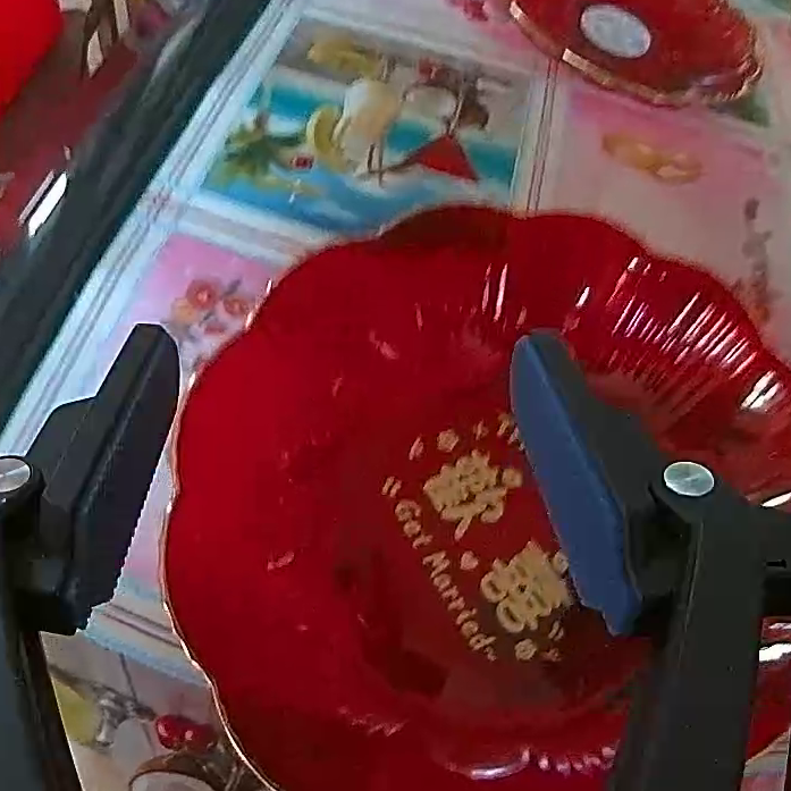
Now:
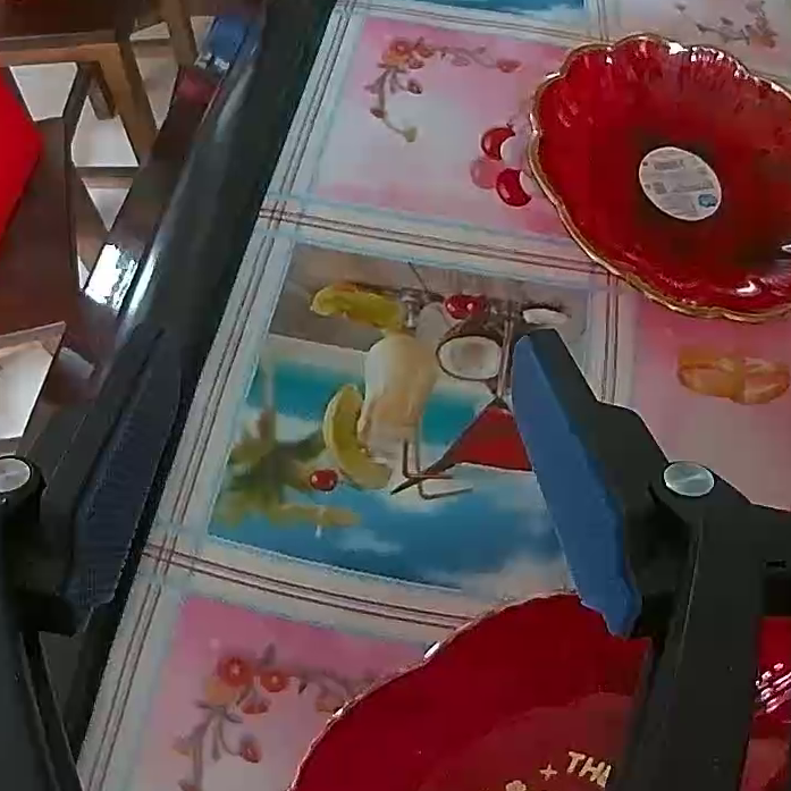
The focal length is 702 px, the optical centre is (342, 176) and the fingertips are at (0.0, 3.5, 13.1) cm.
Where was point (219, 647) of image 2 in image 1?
[192, 275]
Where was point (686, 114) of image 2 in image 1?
out of view
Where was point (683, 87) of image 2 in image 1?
out of view
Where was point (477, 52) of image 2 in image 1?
out of view
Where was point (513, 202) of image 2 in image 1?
[476, 18]
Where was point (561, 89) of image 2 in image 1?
out of view
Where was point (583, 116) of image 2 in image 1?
out of view
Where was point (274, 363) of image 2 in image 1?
[273, 83]
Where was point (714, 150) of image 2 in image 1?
[646, 12]
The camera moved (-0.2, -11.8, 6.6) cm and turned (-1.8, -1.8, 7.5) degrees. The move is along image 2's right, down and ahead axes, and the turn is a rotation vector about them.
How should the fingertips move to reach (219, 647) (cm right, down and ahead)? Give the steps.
In image 1: (192, 275)
Lens distortion: too large to triangulate
Estimated depth ≈ 18.8 cm
Right of the camera ≈ -4.0 cm
Down from the camera ≈ 15.3 cm
Offset = (right, down, depth) − fingertips = (-4.0, 15.3, 18.8) − (0.0, 3.5, 13.1) = (-4.0, 11.8, 5.7) cm
Between the fingers? no
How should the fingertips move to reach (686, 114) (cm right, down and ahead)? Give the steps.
In image 1: out of view, so can't triangulate
Estimated depth ≈ 31.9 cm
Right of the camera ≈ 17.1 cm
Down from the camera ≈ -3.1 cm
Offset = (right, down, depth) − fingertips = (17.1, -3.1, 31.9) − (0.0, 3.5, 13.1) = (17.1, -6.6, 18.8) cm
Between the fingers? no
